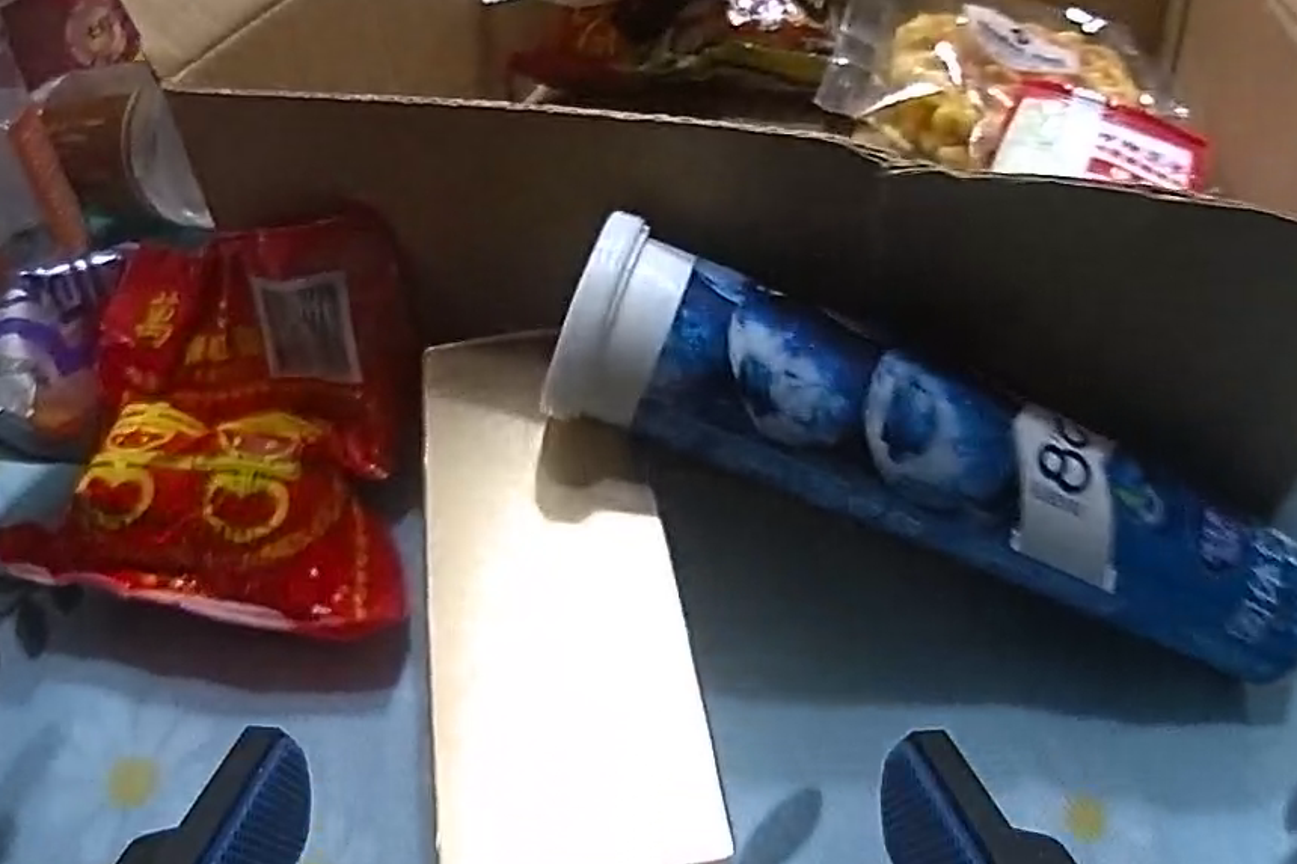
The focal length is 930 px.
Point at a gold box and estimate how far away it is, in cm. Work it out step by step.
Position in the image: (564, 635)
Edges: (428, 669), (689, 642)
Size in pixels = √((689 − 428)² + (669 − 642)²) = 262 px
Real size ≈ 3.5 cm
Depth = focal length × real size / size in pixels = 930 × 3.5 / 262 = 12.4 cm
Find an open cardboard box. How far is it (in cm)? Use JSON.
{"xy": [768, 213], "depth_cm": 13.2}
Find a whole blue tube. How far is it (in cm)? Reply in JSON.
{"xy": [934, 447], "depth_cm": 12.7}
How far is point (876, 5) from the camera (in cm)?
27.8
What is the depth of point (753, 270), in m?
0.141
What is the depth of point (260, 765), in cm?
10.4
